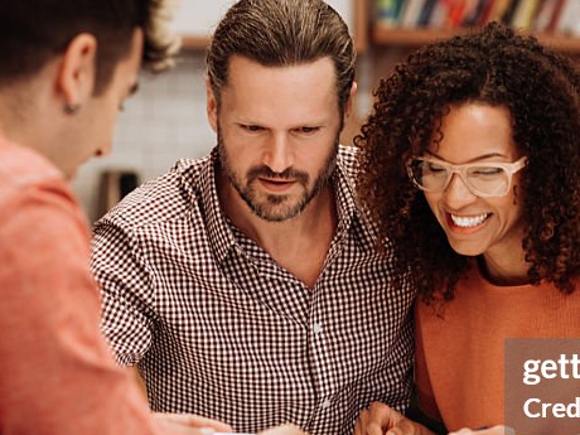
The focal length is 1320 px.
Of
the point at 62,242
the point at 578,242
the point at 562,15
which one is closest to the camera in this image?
the point at 62,242

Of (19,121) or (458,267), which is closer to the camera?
(19,121)

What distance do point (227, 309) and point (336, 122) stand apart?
35 cm

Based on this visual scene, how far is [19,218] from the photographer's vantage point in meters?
1.24

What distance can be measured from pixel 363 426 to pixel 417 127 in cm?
48

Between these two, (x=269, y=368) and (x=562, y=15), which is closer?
(x=269, y=368)

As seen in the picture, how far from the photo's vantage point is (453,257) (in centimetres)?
218

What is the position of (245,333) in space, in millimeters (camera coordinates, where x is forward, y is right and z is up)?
(2168, -73, -189)

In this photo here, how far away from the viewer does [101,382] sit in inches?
49.9

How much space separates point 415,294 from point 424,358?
0.11m

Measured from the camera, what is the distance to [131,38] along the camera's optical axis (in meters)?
1.46

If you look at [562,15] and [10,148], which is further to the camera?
[562,15]

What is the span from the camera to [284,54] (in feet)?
6.95

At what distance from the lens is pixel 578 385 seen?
77.7 inches

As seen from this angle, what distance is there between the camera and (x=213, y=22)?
4.42 meters

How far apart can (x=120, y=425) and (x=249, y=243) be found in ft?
3.00

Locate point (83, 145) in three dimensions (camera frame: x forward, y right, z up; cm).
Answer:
(145, -22, 8)

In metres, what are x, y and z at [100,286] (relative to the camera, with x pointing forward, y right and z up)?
(2.11, -0.30, -0.11)

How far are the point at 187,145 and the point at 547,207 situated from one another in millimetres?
2792

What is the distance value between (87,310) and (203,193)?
37.9 inches

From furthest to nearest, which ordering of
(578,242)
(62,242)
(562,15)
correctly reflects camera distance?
(562,15) → (578,242) → (62,242)

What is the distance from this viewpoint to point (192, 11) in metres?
4.44

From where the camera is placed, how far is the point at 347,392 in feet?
7.24
